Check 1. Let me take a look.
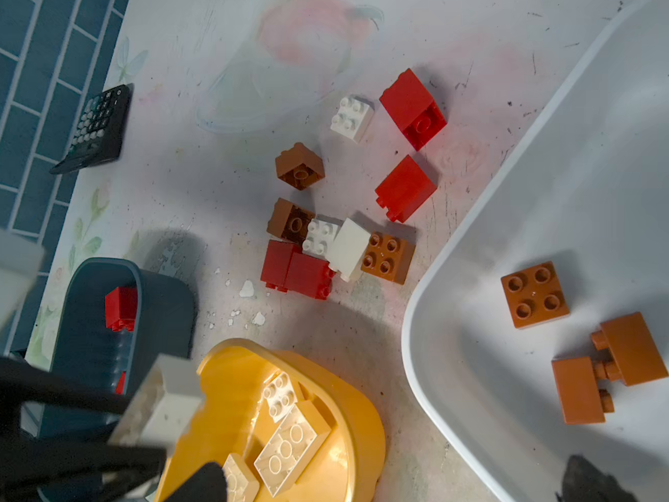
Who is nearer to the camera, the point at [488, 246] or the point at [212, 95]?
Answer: The point at [488, 246]
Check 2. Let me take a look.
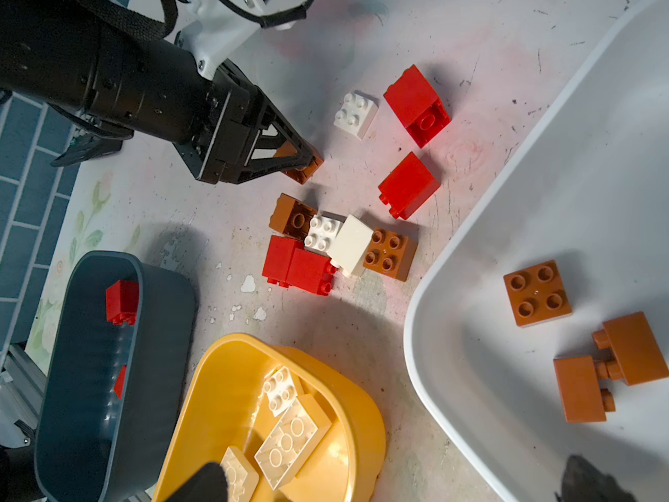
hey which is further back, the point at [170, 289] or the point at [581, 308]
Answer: The point at [170, 289]
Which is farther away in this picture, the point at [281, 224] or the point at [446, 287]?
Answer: The point at [281, 224]
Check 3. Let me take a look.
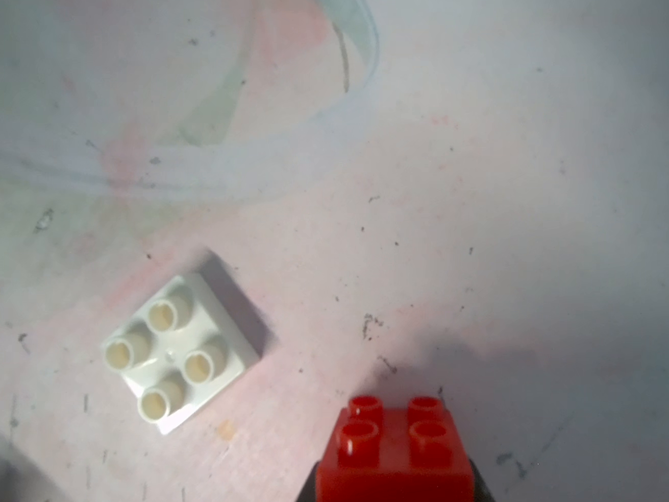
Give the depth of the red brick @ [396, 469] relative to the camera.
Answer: 0.065m
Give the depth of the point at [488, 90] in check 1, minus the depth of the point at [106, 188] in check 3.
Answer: 0.140m
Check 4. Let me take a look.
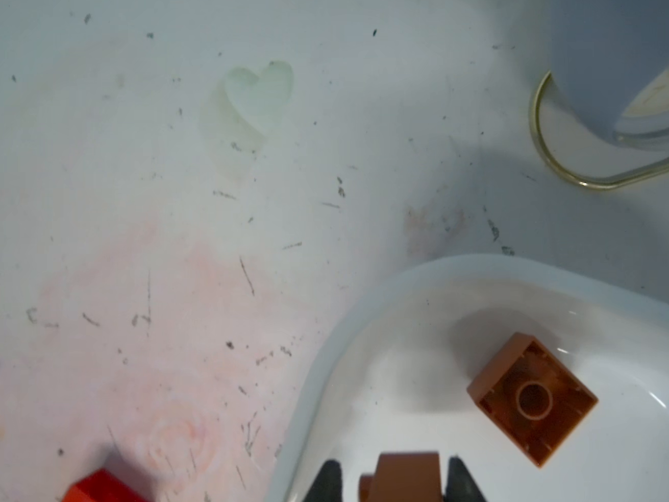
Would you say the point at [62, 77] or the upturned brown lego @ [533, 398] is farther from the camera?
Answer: The point at [62, 77]
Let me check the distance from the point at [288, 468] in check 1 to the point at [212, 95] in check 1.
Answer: 0.422m
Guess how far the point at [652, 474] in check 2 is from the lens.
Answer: 0.157m
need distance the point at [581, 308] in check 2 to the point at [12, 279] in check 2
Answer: 0.863m
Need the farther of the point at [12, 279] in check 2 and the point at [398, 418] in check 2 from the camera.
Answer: The point at [12, 279] in check 2
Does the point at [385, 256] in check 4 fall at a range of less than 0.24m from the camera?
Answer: Yes
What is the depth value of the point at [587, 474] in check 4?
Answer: 0.122m
